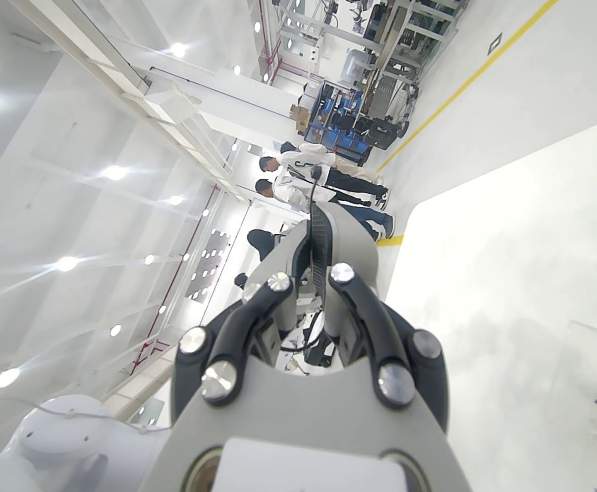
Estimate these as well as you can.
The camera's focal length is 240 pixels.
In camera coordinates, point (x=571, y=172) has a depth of 27.9 centimeters.
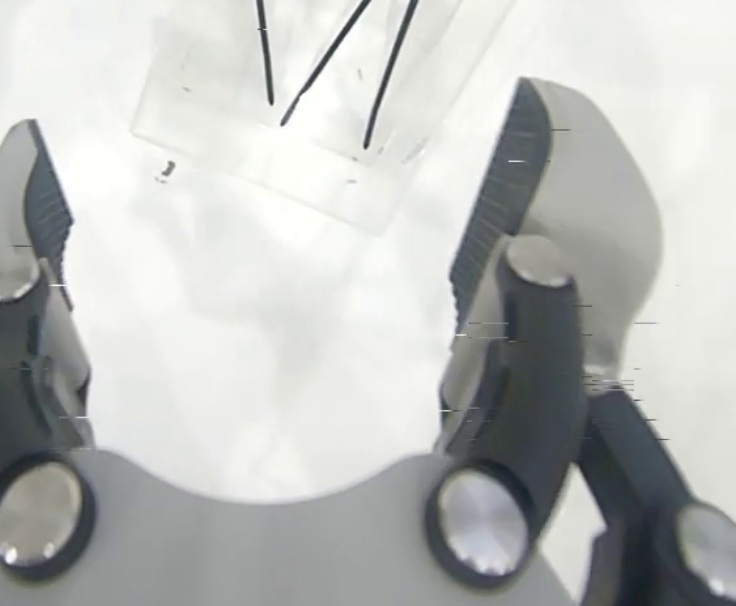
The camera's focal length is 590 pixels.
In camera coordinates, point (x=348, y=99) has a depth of 21.0 centimeters.
